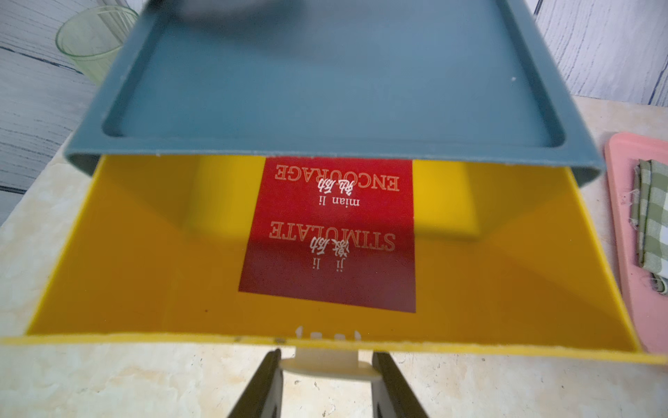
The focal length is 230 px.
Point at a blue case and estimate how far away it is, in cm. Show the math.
Location: (365, 79)
Endpoints: (104, 82), (568, 92)
Size in the image = sqrt((568 - 104)^2 + (92 - 82)^2) = 464 px
True size ≈ 18.5 cm
Distance = focal length * true size / size in the image = 230 * 18.5 / 464 = 9.2 cm
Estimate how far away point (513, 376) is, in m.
0.244
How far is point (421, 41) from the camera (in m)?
0.110
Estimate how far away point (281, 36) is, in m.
0.111
